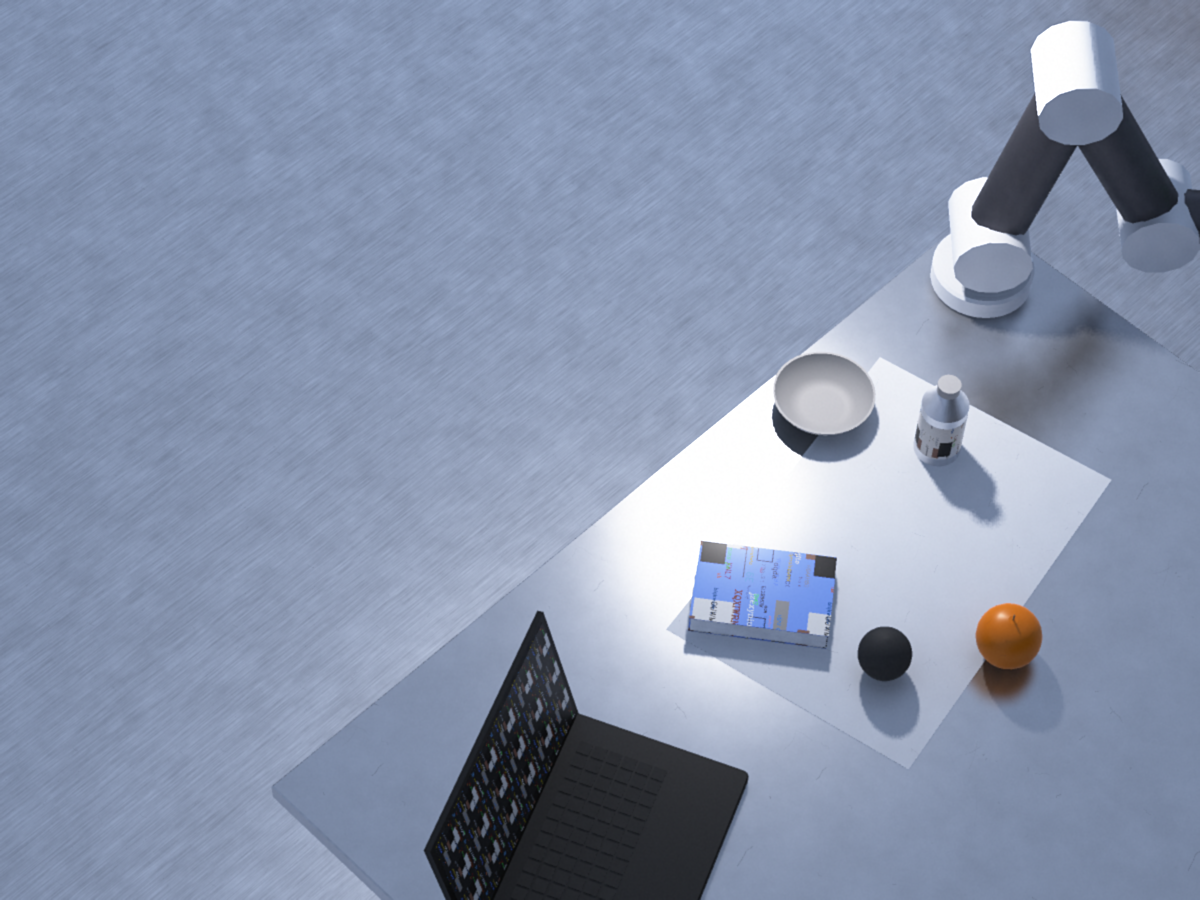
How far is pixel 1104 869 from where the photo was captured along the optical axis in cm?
335.4

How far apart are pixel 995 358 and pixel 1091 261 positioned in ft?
3.318

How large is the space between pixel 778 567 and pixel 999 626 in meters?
0.287

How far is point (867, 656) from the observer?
3.458 meters

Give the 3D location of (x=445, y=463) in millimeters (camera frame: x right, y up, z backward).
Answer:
(-243, -21, -4472)

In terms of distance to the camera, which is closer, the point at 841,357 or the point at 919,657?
the point at 919,657

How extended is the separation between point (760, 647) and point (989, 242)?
2.085ft

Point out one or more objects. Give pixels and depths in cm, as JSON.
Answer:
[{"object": "bottle", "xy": [941, 422], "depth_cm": 361.4}, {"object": "book", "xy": [763, 594], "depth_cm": 353.3}]

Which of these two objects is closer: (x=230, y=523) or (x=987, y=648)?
(x=987, y=648)

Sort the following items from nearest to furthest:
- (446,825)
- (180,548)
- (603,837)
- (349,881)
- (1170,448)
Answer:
(446,825) → (603,837) → (1170,448) → (349,881) → (180,548)

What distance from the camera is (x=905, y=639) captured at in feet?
11.374

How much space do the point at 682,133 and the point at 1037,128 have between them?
1.373 metres

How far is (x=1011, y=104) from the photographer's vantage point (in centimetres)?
495.0

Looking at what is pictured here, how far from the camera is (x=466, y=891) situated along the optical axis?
322.0 centimetres

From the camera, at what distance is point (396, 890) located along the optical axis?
10.878 ft

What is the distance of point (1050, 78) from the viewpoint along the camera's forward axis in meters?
3.519

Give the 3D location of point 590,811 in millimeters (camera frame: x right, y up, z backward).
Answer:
(-11, -428, -3368)

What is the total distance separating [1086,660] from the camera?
11.559 feet
